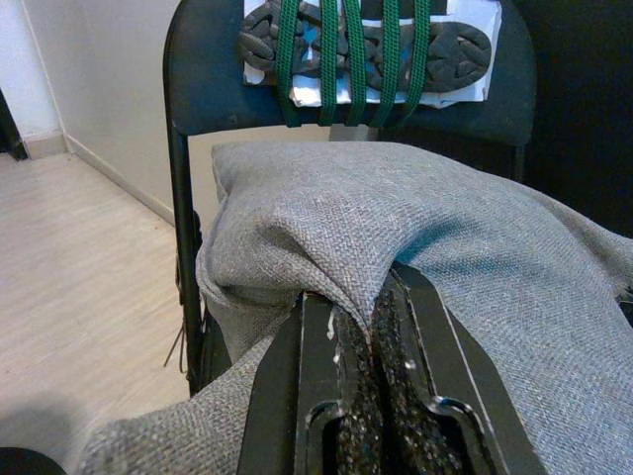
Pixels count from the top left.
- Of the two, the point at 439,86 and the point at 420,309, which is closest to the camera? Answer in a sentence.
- The point at 420,309 is nearer the lens.
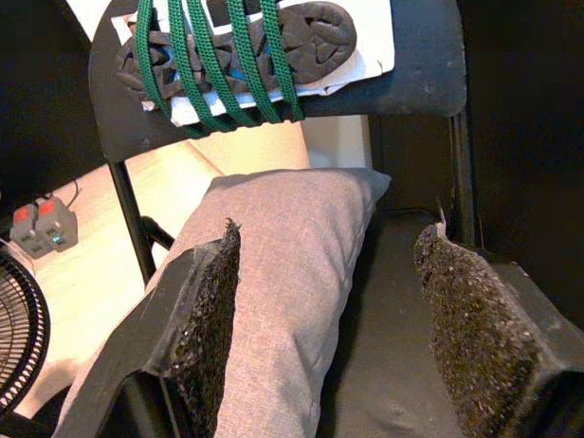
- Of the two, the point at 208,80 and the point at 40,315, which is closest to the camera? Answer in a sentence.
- The point at 208,80 is nearer the lens.
